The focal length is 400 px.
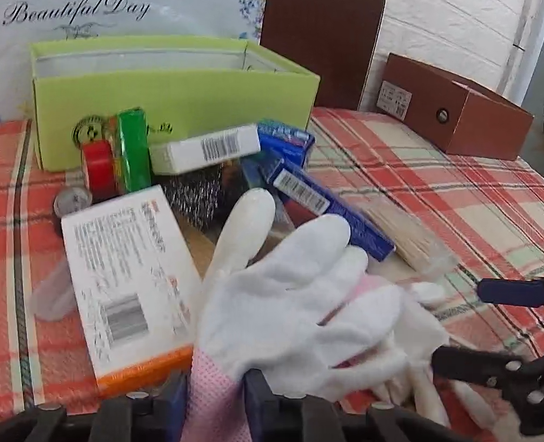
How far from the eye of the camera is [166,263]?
207 mm

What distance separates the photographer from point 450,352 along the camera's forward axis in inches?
7.69

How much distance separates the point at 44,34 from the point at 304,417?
18.66 inches

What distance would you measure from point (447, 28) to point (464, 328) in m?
0.660

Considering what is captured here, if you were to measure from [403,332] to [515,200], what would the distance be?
46.5 cm

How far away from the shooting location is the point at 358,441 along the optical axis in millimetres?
83

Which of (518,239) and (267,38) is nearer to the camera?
(518,239)

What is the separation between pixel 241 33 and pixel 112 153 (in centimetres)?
30.9

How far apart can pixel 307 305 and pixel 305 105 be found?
29.2 centimetres

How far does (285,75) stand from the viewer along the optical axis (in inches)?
14.99

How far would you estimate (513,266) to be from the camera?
386 millimetres

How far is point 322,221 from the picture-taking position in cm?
19.8

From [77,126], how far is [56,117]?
0.068 ft

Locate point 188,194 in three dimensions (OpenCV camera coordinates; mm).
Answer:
(-58, -19, 276)

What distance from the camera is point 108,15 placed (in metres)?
0.403

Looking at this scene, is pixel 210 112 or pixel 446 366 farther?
pixel 210 112

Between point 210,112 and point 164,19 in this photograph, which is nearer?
point 210,112

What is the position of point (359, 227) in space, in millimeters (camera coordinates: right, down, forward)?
(63, 4, 288)

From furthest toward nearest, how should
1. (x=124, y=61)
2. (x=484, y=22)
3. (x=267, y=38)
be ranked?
(x=484, y=22)
(x=267, y=38)
(x=124, y=61)

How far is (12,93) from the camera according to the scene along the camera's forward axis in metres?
0.392

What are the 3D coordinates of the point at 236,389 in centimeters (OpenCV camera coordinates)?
(-1.2, 5.7, 12.9)

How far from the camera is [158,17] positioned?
434 mm

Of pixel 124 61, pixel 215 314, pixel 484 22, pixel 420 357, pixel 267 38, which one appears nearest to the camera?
pixel 215 314
